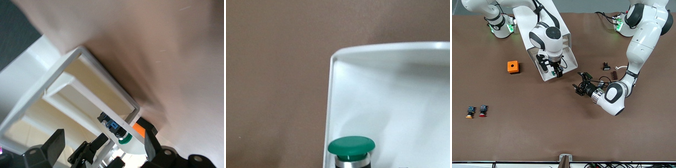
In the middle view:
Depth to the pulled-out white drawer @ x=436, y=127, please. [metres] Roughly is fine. 0.18
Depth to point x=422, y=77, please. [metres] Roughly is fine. 0.18
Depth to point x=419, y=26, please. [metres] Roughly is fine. 0.27
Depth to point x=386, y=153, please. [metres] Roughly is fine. 0.19
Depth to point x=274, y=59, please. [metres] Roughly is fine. 0.29
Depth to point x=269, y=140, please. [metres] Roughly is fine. 0.29
